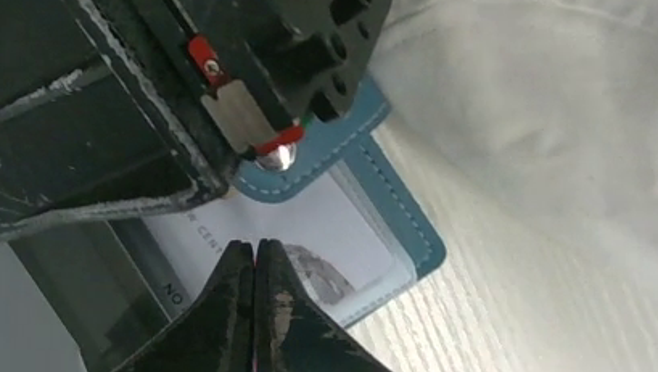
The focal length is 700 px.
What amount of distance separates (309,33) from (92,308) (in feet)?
0.353

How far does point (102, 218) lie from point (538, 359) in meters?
0.126

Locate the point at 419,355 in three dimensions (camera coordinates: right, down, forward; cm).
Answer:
(2.3, 4.4, 18.6)

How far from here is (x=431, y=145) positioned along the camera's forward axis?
18.2 centimetres

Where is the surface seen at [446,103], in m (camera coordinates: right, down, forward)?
(0.025, -0.018, 0.157)

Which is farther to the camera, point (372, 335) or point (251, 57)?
point (372, 335)

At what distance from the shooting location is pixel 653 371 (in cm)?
19.6

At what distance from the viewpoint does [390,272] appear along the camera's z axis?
17.6 centimetres

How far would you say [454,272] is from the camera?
0.185 m

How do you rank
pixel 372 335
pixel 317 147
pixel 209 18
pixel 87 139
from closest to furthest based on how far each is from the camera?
1. pixel 209 18
2. pixel 87 139
3. pixel 317 147
4. pixel 372 335

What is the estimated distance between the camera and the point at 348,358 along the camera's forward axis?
87mm

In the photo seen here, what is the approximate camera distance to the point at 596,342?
0.193m

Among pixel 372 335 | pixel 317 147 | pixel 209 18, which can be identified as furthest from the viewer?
pixel 372 335

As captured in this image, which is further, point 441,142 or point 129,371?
point 441,142

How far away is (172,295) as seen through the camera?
16.5 centimetres

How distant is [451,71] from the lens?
0.154m

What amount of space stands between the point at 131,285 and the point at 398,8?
90mm

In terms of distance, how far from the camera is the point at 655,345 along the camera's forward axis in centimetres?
19.5

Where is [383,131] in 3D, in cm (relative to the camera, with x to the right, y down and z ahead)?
(1.3, -1.4, 17.9)

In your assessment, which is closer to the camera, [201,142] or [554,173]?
[201,142]

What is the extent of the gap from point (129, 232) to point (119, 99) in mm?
64
